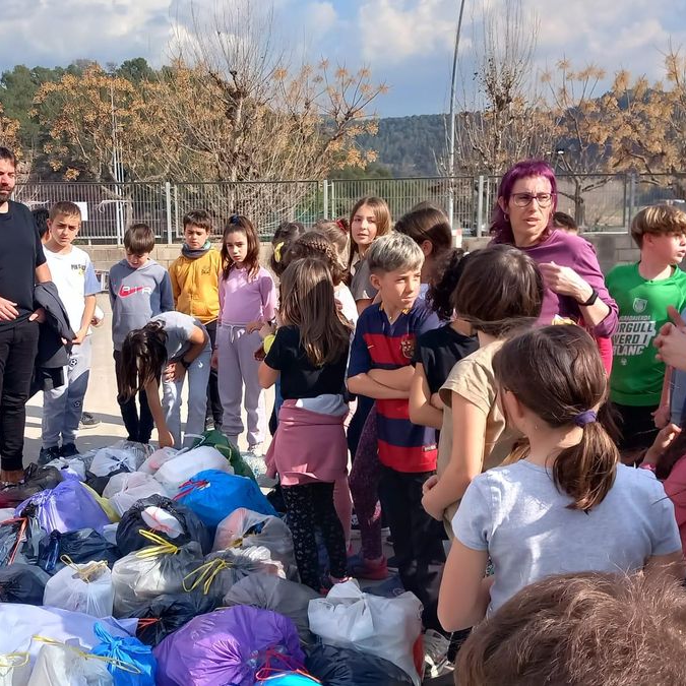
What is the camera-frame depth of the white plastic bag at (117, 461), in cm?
469.9
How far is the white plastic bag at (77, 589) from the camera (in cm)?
310.9
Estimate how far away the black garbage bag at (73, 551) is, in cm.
355.9
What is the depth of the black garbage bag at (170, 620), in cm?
298.6
